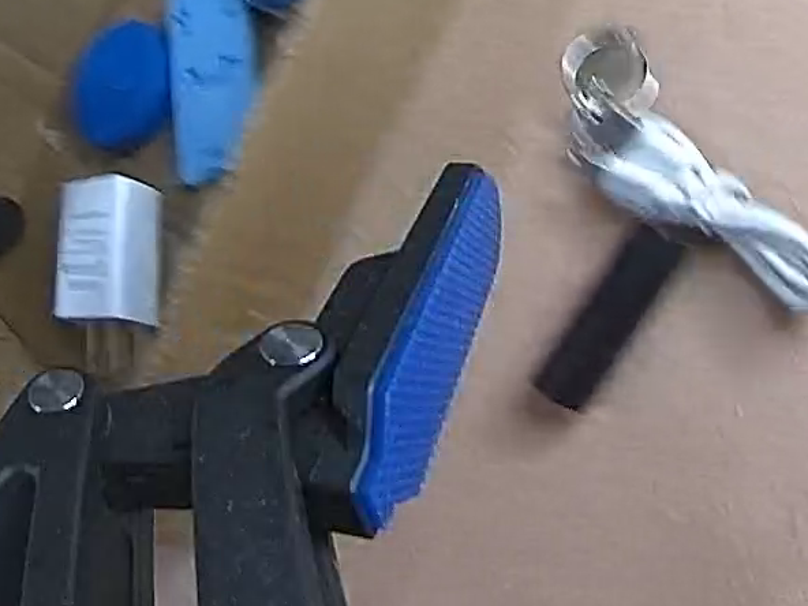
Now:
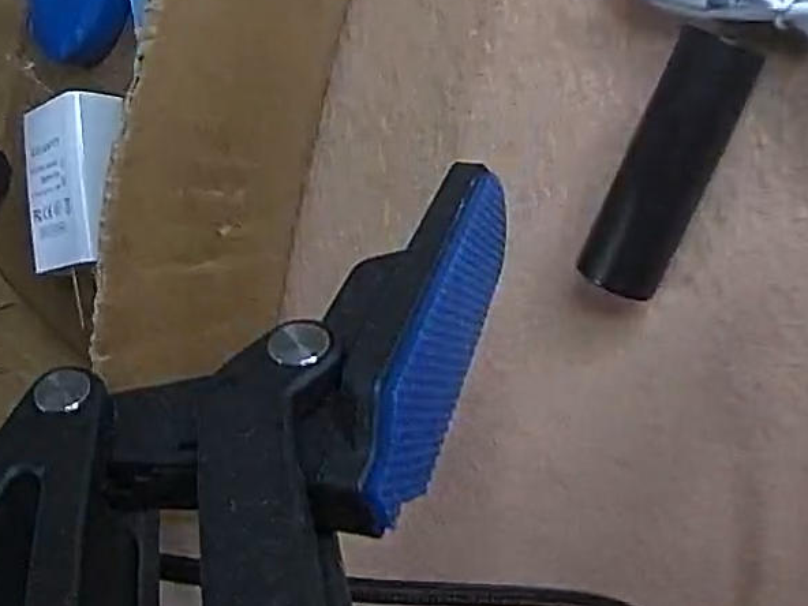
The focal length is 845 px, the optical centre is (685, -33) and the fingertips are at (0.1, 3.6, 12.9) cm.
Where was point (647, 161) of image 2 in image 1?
[596, 312]
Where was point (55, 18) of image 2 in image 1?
[99, 108]
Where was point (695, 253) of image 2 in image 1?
[625, 392]
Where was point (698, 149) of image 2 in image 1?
[636, 310]
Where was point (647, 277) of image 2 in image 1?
[589, 399]
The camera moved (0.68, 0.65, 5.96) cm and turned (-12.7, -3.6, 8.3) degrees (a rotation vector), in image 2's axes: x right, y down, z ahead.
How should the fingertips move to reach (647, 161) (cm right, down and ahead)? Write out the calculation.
In image 1: (596, 312)
Lens distortion: too large to triangulate
Depth: about 15.0 cm
Right of the camera = (x - centre x) * depth / focal length = (647 - 685) * 15.0 / 845 = -0.7 cm
Down from the camera = (y - centre y) * depth / focal length = (161 - (-33)) * 15.0 / 845 = 3.4 cm
From the fingertips = (right, down, depth) - fingertips = (-0.7, 3.4, 15.0) - (0.1, 3.6, 12.9) = (-0.8, -0.2, 2.1) cm
Would closing now pinch that exact spot? no
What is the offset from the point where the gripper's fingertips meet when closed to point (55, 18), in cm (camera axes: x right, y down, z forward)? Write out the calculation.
In image 1: (99, 108)
Lens distortion: too large to triangulate
Depth: about 20.8 cm
Right of the camera: about -19.5 cm
Down from the camera: about 1.6 cm
From the fingertips = (right, down, depth) - fingertips = (-19.5, 1.6, 20.8) - (0.1, 3.6, 12.9) = (-19.6, -2.0, 7.9) cm
Would closing now pinch that exact spot? no
